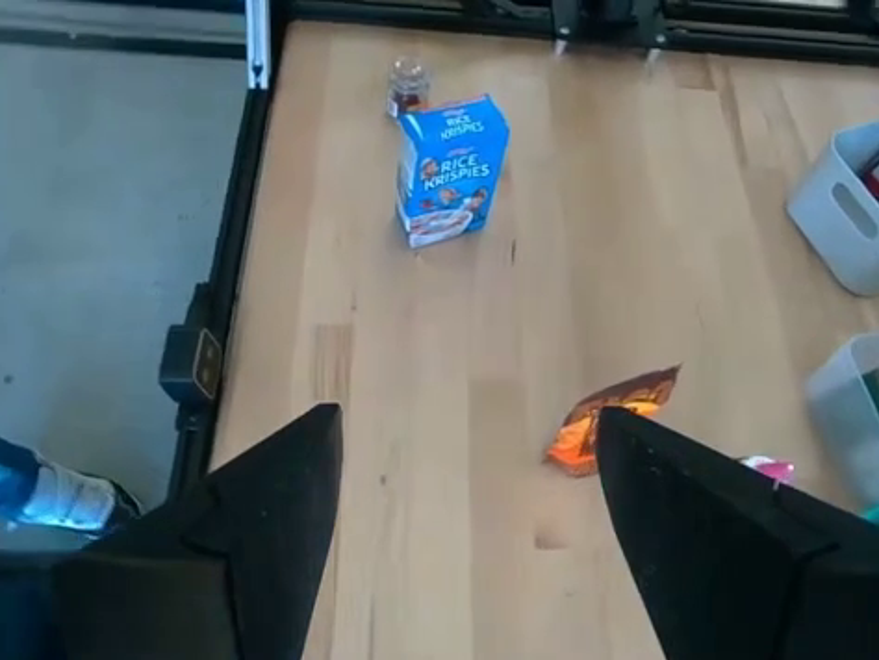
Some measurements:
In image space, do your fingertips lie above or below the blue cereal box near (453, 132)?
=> Below
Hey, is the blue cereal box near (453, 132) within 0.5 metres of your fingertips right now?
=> Yes
